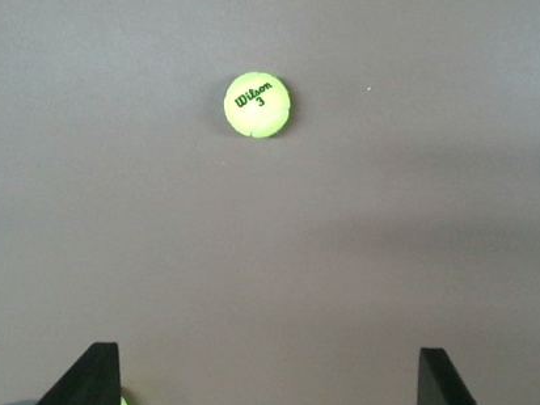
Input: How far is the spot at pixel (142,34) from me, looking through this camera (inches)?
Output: 22.0
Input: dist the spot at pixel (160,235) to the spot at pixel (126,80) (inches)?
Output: 7.1
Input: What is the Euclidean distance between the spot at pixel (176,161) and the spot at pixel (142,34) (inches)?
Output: 5.7
